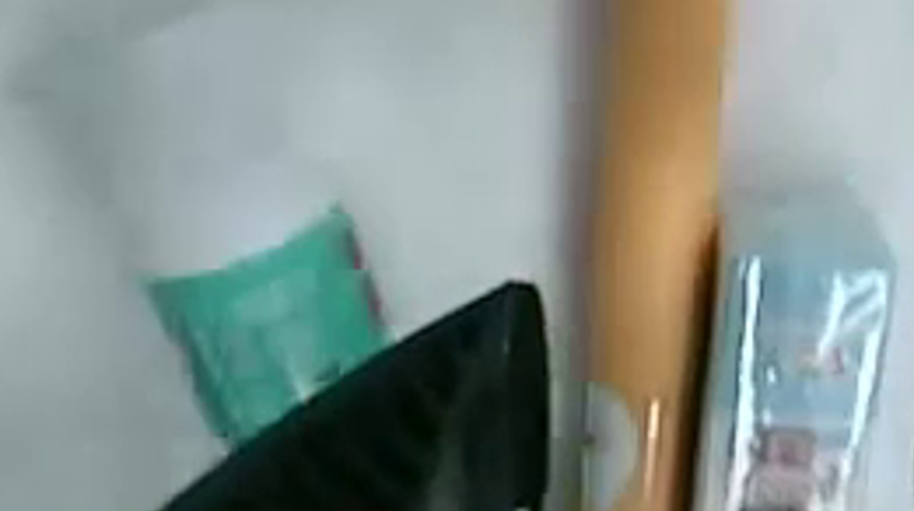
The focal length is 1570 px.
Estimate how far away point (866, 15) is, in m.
0.156
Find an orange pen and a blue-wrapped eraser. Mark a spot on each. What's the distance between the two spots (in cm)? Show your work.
Orange pen: pixel (653, 124), depth ≈ 14.9 cm
Blue-wrapped eraser: pixel (779, 491), depth ≈ 15.2 cm
Offset in the image plane ≈ 3.7 cm
Depth offset = 15.2 - 14.9 = 0.3 cm
Distance = sqrt(offset in the image plane^2 + depth offset^2) = sqrt(3.7^2 + 0.3^2) = 3.7 cm
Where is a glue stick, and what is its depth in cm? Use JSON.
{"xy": [253, 267], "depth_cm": 15.5}
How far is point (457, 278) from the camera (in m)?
0.160
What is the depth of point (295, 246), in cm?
15.6
